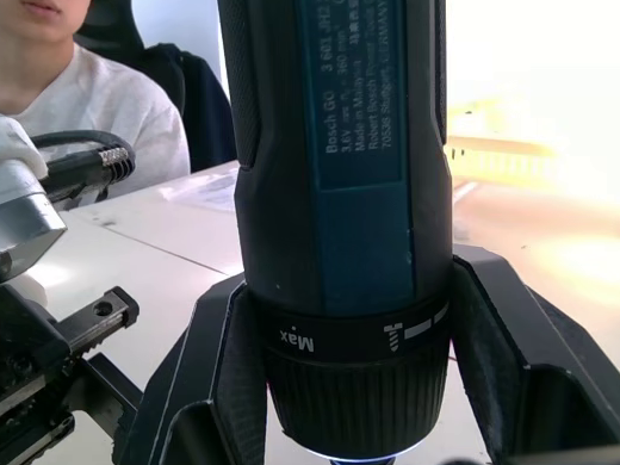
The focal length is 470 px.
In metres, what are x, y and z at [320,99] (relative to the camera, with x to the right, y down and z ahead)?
(0.001, -0.018, 0.065)

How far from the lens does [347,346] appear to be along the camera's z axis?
7.5 centimetres

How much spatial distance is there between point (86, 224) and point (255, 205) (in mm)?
614

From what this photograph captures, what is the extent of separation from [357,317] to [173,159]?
839mm

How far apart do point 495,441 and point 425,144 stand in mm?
46

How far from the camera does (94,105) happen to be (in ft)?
2.55

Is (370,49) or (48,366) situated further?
(48,366)

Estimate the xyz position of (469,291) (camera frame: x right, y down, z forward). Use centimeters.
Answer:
(2.6, 1.0, 7.5)

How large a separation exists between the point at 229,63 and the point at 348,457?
7.4cm

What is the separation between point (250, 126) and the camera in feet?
0.23

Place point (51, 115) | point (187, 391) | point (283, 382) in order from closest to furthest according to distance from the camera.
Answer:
point (187, 391) → point (283, 382) → point (51, 115)

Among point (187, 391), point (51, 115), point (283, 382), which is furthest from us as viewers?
point (51, 115)

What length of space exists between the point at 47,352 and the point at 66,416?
32mm

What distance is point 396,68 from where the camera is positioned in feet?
0.21

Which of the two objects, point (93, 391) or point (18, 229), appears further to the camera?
point (93, 391)

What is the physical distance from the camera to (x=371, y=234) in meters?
0.07

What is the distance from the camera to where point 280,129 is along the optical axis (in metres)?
0.07

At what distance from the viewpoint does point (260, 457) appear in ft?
0.26

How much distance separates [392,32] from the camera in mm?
63

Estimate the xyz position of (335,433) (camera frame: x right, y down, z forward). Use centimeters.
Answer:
(0.5, 3.7, 8.4)

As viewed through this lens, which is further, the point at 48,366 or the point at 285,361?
the point at 48,366

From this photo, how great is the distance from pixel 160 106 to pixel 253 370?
2.743 ft

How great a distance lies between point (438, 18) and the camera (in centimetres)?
6.7
